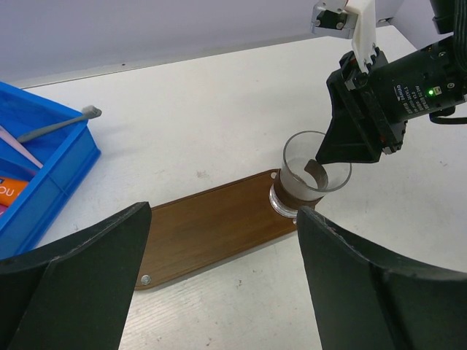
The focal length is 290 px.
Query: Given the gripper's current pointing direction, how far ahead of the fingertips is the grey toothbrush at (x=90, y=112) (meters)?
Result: ~0.206 meters
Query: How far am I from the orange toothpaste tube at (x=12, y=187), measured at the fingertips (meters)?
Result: ~0.372 meters
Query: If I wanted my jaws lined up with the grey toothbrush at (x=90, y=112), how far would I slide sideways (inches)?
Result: 6.9 inches to the left
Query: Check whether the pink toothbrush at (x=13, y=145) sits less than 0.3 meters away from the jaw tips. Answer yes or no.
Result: No
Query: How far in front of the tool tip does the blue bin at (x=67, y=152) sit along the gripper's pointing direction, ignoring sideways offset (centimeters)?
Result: ~17.2 centimeters
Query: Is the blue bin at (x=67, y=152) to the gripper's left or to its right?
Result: Left
